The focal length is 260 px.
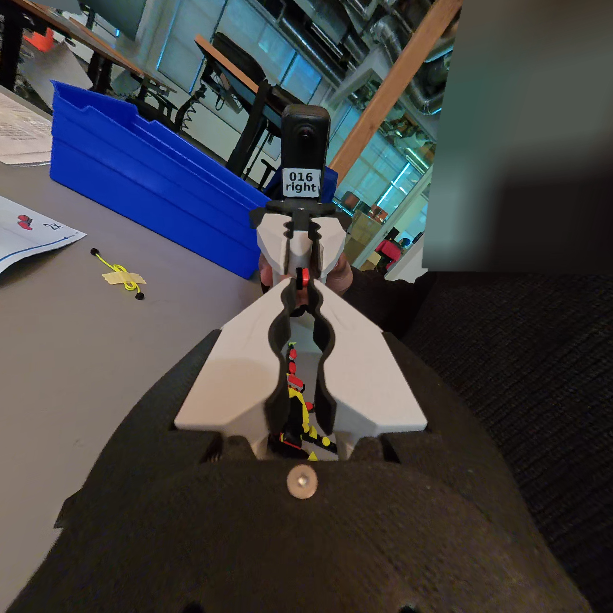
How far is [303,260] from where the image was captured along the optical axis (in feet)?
0.597

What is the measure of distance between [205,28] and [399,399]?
288.73 inches

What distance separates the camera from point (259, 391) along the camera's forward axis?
0.236 ft

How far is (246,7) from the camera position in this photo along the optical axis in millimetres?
4762

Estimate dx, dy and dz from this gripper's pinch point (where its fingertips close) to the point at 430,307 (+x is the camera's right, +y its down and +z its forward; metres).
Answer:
(0.134, 0.016, 0.125)

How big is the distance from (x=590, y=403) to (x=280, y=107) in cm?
164.9

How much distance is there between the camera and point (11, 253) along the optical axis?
0.185 m

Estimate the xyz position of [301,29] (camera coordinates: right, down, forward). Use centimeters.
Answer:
(-8.7, -485.8, 451.1)

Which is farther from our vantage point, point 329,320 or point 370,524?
point 329,320

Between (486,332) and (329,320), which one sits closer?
(329,320)

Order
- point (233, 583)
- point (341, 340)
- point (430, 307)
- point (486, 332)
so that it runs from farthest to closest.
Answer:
1. point (430, 307)
2. point (486, 332)
3. point (341, 340)
4. point (233, 583)

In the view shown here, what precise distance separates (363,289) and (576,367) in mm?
227

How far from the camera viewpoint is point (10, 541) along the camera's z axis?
0.104 meters

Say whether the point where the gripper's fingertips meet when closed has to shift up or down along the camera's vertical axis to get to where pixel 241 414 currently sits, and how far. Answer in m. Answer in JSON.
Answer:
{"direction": "down", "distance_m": 0.042}

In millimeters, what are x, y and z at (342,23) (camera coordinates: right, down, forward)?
(531, -4213, 3833)

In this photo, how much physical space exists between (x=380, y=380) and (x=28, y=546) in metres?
0.159

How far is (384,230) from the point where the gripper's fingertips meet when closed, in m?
4.114

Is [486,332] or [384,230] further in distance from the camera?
[384,230]

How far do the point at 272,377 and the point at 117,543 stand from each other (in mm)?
44

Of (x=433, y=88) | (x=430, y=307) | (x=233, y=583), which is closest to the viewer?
(x=233, y=583)

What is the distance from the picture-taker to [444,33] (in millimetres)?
2272

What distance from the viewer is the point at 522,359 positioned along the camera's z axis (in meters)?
0.178

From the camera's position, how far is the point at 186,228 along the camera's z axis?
0.359 m

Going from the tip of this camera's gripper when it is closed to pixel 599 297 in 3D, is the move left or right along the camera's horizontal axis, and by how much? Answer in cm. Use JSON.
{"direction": "right", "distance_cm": 18.4}

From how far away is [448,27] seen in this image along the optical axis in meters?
2.237

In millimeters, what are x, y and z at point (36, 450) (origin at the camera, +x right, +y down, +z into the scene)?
(-134, 71, 128)

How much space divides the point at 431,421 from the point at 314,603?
4.4cm
